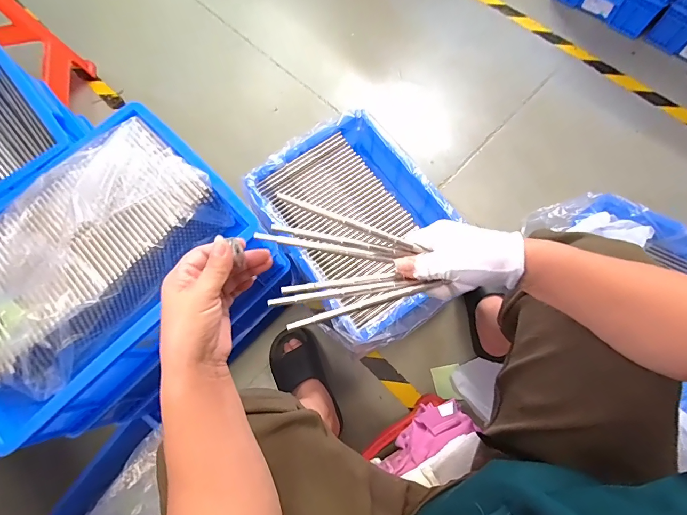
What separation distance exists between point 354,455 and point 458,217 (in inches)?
17.91

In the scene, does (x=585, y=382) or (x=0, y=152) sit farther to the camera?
(x=0, y=152)

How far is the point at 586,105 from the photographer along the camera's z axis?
3.226 feet

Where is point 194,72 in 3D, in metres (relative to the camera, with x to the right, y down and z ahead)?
(-0.444, -0.550, 1.051)

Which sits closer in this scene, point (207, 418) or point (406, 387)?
point (207, 418)

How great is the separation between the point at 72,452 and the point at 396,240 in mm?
942

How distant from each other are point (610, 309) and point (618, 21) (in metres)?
1.067

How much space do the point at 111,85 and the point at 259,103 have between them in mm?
461

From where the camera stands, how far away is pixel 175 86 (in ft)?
3.362

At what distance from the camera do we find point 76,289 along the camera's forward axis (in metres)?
0.471

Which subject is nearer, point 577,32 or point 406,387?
point 406,387

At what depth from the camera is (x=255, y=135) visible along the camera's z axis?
994 mm

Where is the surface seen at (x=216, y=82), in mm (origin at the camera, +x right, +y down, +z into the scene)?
(-374, -514, 1039)

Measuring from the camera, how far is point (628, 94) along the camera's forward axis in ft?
3.156

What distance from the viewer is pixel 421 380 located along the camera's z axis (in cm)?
79.8

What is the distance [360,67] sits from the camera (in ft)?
3.403

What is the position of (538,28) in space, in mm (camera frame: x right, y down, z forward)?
(569, -666, 1027)

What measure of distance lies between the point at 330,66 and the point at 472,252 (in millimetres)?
917

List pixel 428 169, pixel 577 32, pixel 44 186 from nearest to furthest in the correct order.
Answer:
pixel 44 186 → pixel 428 169 → pixel 577 32

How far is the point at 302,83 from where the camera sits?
101.5cm

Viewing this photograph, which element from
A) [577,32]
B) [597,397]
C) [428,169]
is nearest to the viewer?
[597,397]

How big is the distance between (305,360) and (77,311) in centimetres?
41.9

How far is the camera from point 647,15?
2.989 ft
